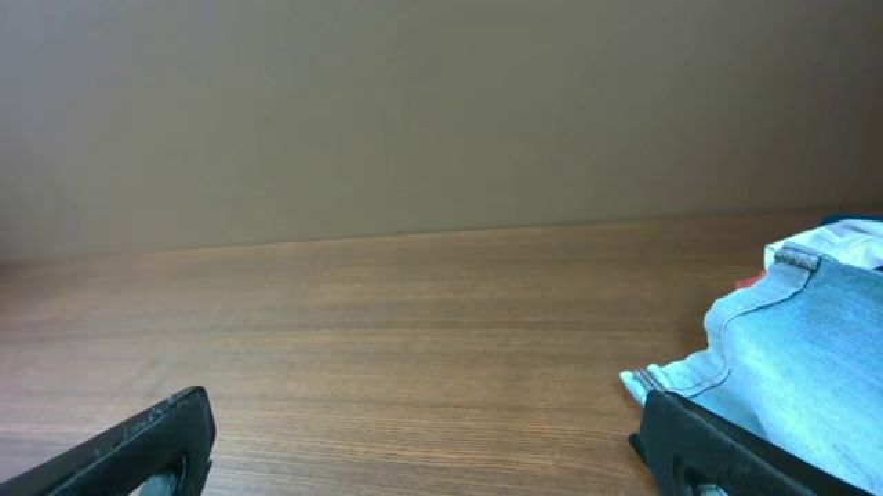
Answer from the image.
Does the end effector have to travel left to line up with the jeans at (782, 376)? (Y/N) N
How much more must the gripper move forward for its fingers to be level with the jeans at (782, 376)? 142 mm
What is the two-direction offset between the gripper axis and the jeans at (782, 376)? right by 209 mm, down by 113 mm
